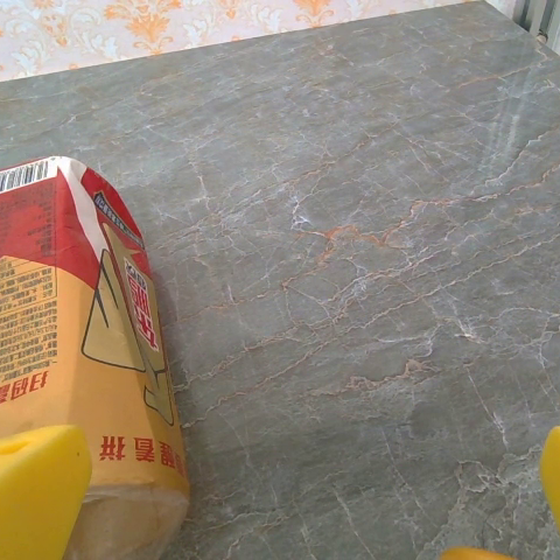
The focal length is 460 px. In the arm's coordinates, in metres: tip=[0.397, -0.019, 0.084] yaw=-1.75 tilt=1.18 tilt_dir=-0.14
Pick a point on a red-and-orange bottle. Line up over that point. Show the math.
Red-and-orange bottle: at (46, 340)
Going straight down, the gripper lands at: (336, 530)
Gap right in the picture ~ -0.073 m
Gap up in the picture ~ 0.033 m
Picture right, in the arm's axes = (cos(yaw), sin(yaw)) = (cos(-1.75), sin(-1.75)) = (-0.178, -0.984)
Picture up, in the arm's axes = (-sin(yaw), cos(yaw)) = (0.984, -0.178)
Move = gap right * picture right + gap up * picture up = -0.073 * (-0.178, -0.984) + 0.033 * (0.984, -0.178) = (0.045, 0.066) m
Goal = tip + move = (0.397, -0.019) + (0.045, 0.066) = (0.442, 0.047) m
Length of the move = sqrt(0.045**2 + 0.066**2) = 0.080 m
Lined up before the move (within 0.02 m)? 0.080 >= 0.02, so no
